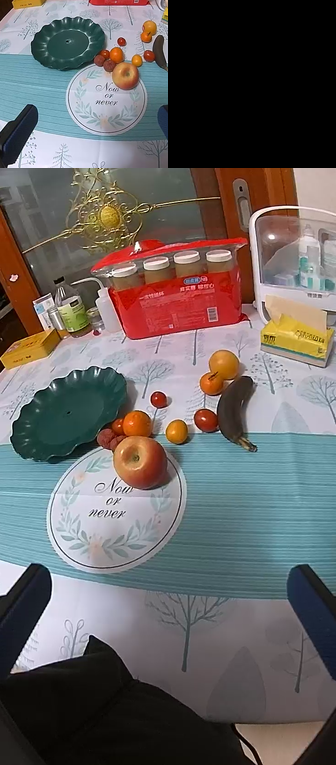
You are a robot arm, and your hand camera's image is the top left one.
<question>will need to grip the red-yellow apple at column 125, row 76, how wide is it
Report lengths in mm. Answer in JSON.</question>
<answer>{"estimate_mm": 66}</answer>
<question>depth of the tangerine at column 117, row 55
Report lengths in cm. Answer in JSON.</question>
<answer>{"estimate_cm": 38.4}</answer>
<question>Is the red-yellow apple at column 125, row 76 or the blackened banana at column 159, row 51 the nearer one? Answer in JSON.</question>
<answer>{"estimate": "red-yellow apple"}</answer>
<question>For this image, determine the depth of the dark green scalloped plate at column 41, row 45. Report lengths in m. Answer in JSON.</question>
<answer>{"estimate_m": 0.452}</answer>
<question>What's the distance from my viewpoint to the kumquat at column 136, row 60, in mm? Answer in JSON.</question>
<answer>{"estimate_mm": 389}</answer>
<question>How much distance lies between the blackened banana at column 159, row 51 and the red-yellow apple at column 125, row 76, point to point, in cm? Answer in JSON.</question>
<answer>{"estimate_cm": 15.9}</answer>
